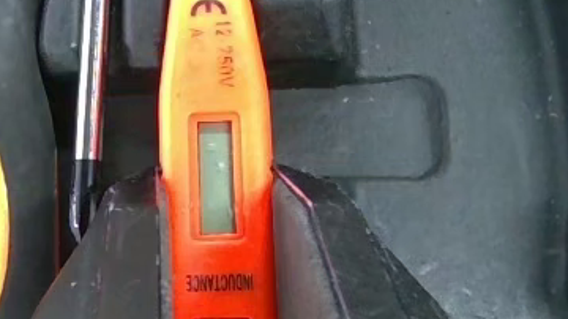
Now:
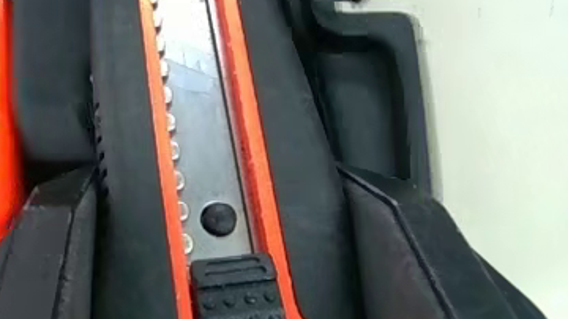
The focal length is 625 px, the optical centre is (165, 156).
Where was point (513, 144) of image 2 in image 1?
out of view
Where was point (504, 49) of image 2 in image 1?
out of view
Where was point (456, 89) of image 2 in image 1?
out of view
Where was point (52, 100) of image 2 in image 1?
out of view
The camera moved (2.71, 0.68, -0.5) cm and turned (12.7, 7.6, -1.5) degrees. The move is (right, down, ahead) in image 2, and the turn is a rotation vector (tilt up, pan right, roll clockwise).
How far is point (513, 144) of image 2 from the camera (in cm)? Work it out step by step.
Same point in image 1: out of view, so can't triangulate
Depth by eye: about 11.9 cm
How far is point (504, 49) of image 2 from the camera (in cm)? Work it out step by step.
Same point in image 1: out of view, so can't triangulate
Depth by eye: about 12.7 cm
